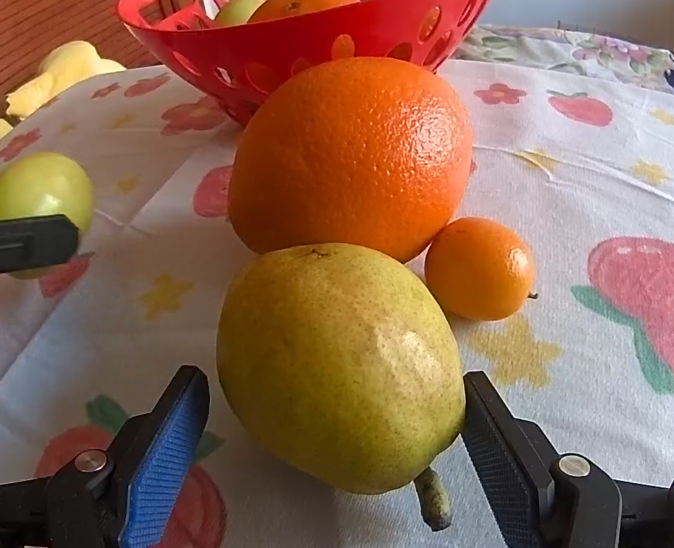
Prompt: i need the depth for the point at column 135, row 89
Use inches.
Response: Roughly 14.7 in

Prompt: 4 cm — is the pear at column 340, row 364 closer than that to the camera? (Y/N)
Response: N

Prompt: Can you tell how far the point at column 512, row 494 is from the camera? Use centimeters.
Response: Roughly 7.3 cm

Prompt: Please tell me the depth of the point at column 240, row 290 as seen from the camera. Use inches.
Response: Roughly 4.0 in

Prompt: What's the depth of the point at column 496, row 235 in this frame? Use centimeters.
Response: Roughly 14.2 cm

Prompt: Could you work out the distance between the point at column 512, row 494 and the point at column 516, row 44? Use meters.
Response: Roughly 1.232 m

